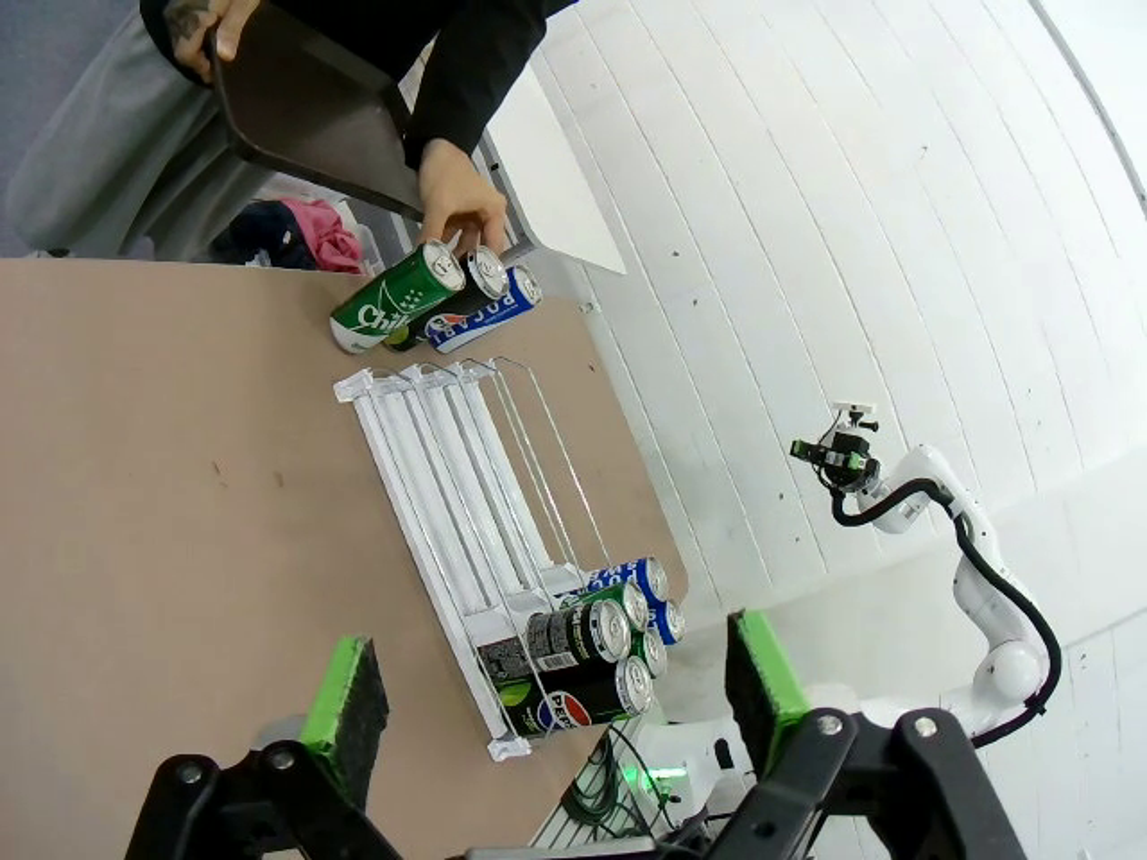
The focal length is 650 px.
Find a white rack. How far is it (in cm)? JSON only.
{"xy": [443, 457], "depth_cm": 65.4}
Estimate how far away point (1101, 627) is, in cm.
169.6
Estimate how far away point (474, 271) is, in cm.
58.2
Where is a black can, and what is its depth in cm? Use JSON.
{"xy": [586, 635], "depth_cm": 52.2}
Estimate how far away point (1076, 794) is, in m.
1.74
